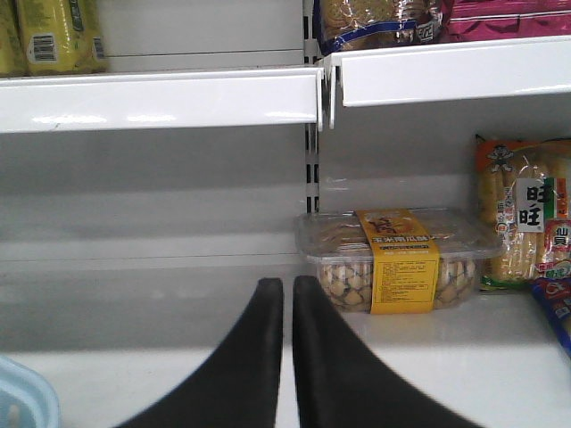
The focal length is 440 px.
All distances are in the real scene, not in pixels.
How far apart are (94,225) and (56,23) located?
0.313 meters

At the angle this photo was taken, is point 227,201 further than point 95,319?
Yes

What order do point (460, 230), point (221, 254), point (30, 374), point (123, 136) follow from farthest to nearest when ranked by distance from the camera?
point (221, 254) → point (123, 136) → point (460, 230) → point (30, 374)

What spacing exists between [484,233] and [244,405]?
546 mm

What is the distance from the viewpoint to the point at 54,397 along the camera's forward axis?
317 mm

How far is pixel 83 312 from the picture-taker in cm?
59.1

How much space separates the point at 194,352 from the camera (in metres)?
0.497

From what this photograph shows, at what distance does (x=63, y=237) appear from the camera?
68.9cm

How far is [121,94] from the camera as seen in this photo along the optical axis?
26.9 centimetres

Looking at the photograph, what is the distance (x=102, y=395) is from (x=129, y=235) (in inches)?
11.21

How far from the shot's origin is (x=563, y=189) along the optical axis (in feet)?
1.860

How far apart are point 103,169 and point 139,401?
1.151ft

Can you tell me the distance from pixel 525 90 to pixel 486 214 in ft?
1.237

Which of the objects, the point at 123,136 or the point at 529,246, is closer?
the point at 529,246

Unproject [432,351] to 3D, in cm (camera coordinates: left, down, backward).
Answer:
(-15.7, 16.1, -47.5)

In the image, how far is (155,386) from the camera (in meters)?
0.449

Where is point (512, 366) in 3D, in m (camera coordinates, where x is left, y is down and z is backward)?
(-0.229, 0.167, -0.448)

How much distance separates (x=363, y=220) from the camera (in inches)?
23.37

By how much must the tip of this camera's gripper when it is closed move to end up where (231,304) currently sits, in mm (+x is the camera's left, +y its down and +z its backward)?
(71, 108, -468)

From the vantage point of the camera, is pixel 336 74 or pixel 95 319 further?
pixel 95 319

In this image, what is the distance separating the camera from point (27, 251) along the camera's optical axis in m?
0.699

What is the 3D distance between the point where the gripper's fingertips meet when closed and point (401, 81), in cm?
17.4

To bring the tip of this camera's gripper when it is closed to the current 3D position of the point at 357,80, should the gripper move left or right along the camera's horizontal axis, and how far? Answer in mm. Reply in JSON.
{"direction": "right", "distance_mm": 41}

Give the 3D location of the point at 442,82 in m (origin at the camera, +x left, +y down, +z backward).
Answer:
(-0.089, -0.067, -0.248)

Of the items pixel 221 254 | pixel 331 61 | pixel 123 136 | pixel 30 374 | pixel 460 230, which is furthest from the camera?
pixel 221 254

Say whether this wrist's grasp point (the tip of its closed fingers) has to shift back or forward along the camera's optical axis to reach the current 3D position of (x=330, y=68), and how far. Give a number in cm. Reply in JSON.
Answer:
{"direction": "forward", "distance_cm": 14.2}

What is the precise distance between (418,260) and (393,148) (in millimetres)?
189
